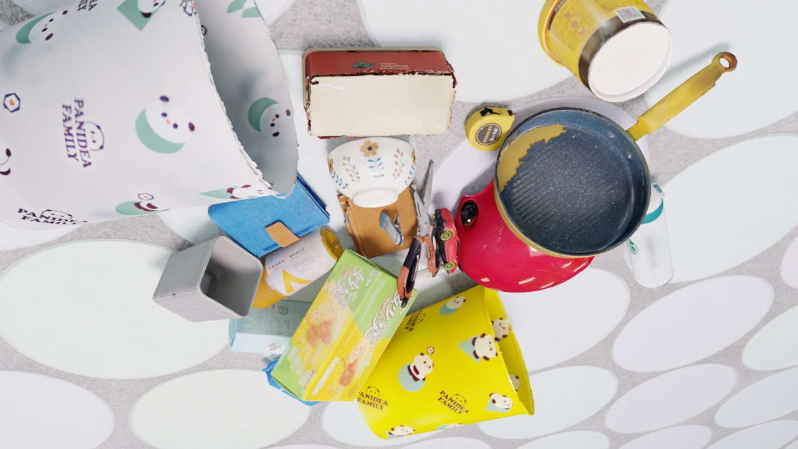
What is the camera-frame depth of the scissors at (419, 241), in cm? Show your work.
Opposite edges: (428, 165), (407, 304)
Actual span across the view ~ 20.5 cm
Span in the image = sqrt((428 - 407)**2 + (304 - 165)**2) = 141 px
Focal length ~ 570 px
Distance = focal length * actual span / span in the image = 570 * 20.5 / 141 = 82.9 cm
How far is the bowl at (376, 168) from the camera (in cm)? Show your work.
Opposite edges: (328, 167), (415, 167)
Actual span across the view ~ 11.0 cm
Span in the image = 415 - 328 = 87 px
Distance = focal length * actual span / span in the image = 570 * 11.0 / 87 = 72.1 cm
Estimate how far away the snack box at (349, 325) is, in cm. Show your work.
Opposite edges: (380, 266), (301, 400)
Actual span across the view ~ 23.0 cm
Span in the image = sqrt((380 - 301)**2 + (400 - 266)**2) = 156 px
Distance = focal length * actual span / span in the image = 570 * 23.0 / 156 = 84.0 cm
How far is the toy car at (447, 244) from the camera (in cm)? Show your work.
Opposite edges: (441, 208), (451, 273)
Actual span across the view ~ 9.5 cm
Span in the image = sqrt((451 - 441)**2 + (273 - 208)**2) = 66 px
Distance = focal length * actual span / span in the image = 570 * 9.5 / 66 = 82.0 cm
